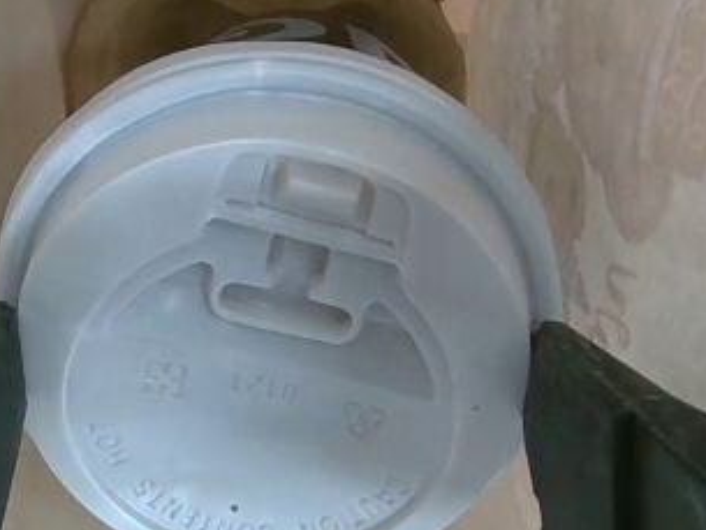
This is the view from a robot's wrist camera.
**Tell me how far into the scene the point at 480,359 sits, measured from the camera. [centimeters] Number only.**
13.8

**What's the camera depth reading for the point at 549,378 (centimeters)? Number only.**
12.9

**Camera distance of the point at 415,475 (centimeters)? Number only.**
14.7

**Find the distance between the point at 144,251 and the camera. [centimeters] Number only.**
13.1

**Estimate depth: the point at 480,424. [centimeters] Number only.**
14.2

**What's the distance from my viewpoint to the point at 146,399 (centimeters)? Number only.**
14.4

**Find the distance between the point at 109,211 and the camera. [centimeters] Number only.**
12.9

